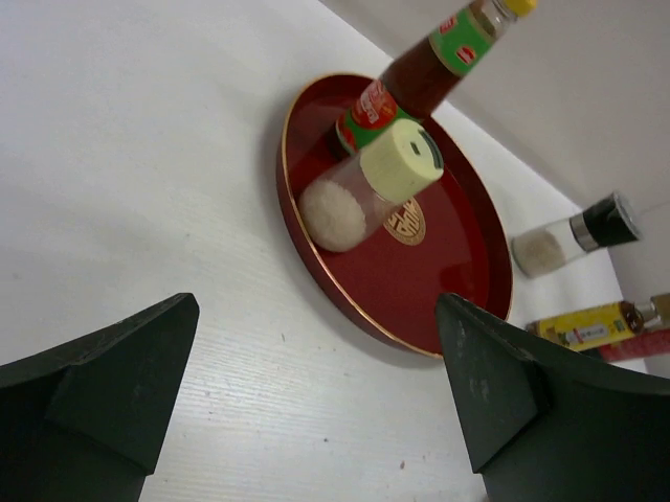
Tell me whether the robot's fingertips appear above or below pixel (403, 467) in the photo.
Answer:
Above.
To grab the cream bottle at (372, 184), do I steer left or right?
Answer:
Right.
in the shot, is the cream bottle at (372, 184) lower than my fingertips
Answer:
No.
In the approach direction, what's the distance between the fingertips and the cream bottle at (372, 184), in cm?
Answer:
13.0 cm.
